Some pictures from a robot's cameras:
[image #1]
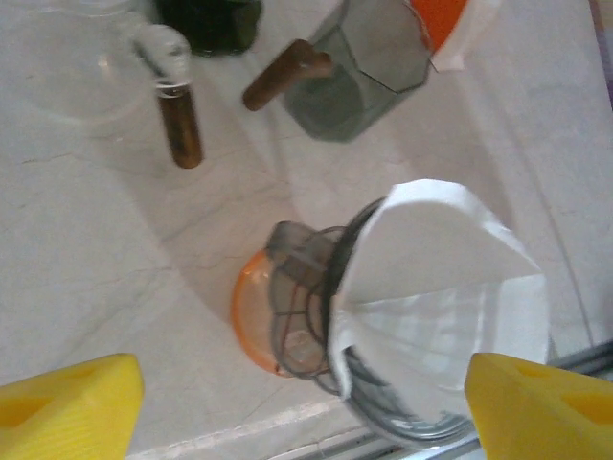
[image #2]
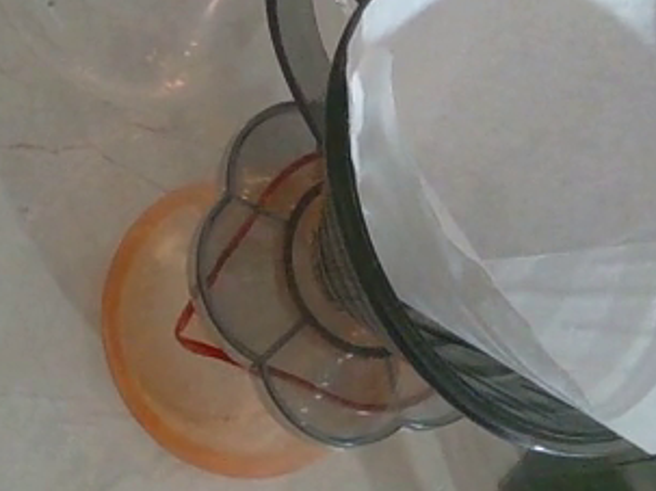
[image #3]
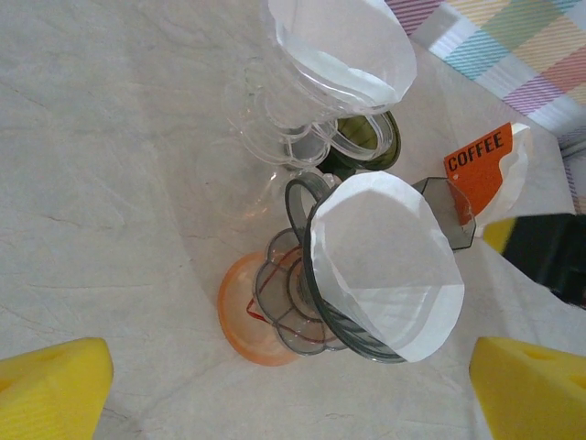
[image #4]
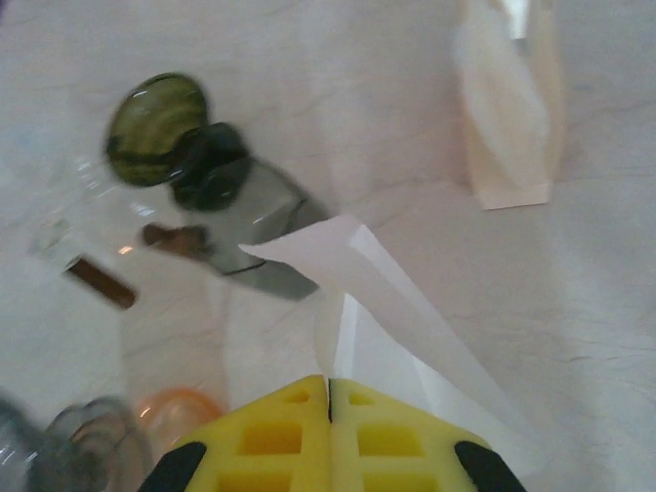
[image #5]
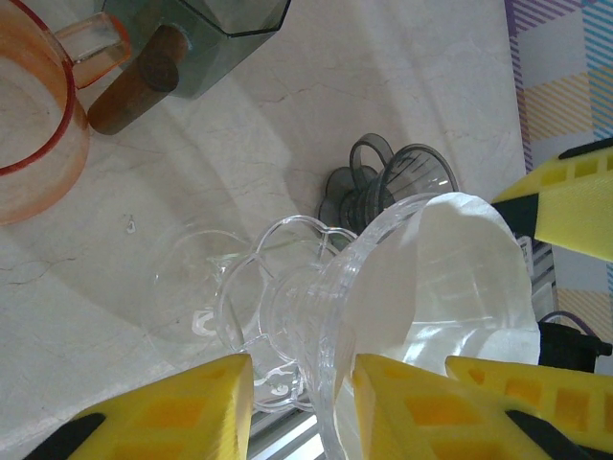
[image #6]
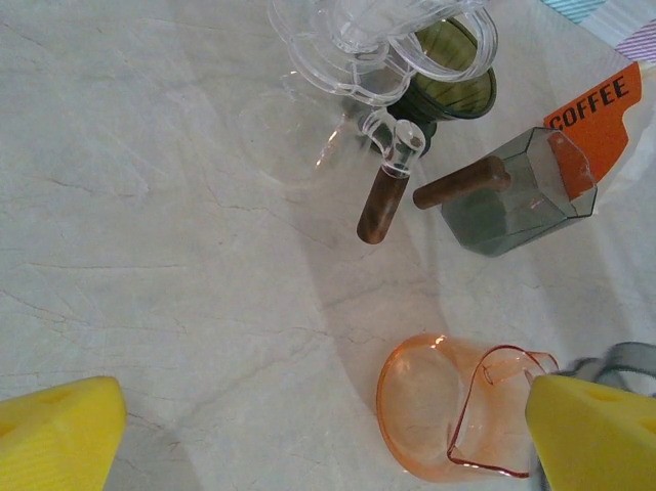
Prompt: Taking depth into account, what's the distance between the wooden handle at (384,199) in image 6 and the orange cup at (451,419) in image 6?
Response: approx 18.7 centimetres

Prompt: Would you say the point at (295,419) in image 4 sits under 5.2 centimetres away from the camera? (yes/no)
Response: no

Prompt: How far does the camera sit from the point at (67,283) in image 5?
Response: Looks like 22.0 centimetres.

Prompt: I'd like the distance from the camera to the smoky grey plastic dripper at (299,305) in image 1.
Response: 20.5 centimetres.

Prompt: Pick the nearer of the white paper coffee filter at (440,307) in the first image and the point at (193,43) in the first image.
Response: The closer one is the white paper coffee filter at (440,307) in the first image.

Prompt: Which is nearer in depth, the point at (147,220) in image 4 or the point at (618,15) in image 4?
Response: The point at (618,15) in image 4, it seems.

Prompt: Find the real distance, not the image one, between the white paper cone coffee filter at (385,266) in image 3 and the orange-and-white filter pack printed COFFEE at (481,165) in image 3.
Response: Approximately 35.9 centimetres.

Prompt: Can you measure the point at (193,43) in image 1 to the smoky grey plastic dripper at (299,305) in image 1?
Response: Straight line: 22.5 centimetres.

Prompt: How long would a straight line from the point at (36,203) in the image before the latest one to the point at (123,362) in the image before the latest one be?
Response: roughly 10.9 centimetres

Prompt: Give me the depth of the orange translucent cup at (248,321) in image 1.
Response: About 28.7 centimetres.

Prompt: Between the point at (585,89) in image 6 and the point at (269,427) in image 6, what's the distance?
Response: Close to 63.2 centimetres.

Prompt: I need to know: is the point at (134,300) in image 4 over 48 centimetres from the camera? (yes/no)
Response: no

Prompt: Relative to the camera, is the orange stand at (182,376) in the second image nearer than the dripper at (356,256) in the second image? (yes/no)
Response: no

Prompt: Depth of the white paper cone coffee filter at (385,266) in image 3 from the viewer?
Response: I'd estimate 24.0 centimetres.

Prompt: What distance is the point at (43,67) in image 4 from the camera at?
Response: Its depth is about 55.0 centimetres.

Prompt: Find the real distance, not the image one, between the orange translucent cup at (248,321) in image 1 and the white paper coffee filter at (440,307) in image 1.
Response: About 14.9 centimetres apart.

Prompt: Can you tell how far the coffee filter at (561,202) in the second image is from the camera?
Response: That's 20.1 centimetres.

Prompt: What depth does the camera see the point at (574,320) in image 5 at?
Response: Approximately 65.5 centimetres.

